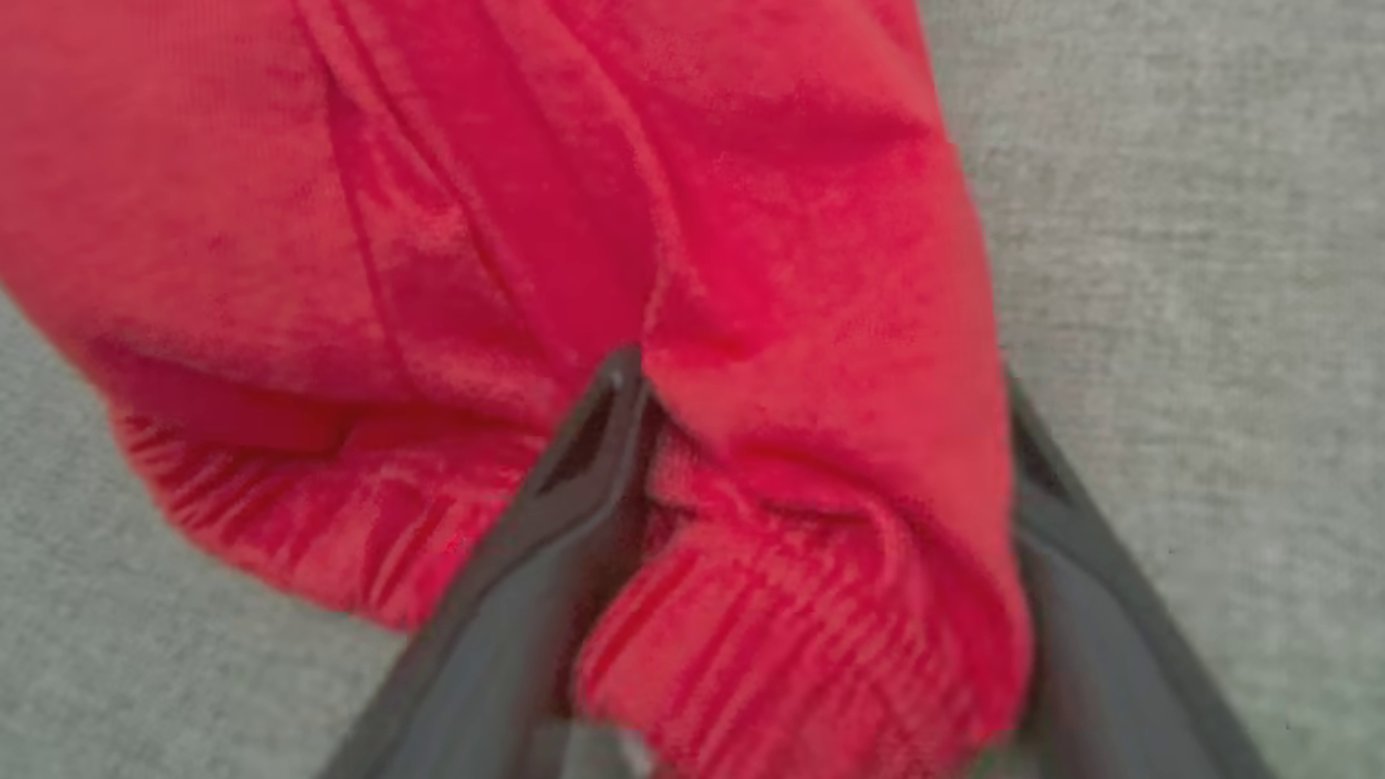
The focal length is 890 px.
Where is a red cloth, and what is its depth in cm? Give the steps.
Position in the image: (381, 0)
Edges: (48, 335), (981, 244)
Size in pixels = √((981 - 48)² + (335 - 244)²) = 937 px
True size ≈ 9.5 cm
Depth = focal length × true size / size in pixels = 890 × 9.5 / 937 = 9.0 cm
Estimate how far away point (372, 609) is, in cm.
9.5
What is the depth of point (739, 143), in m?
0.09
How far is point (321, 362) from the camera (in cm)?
9.2
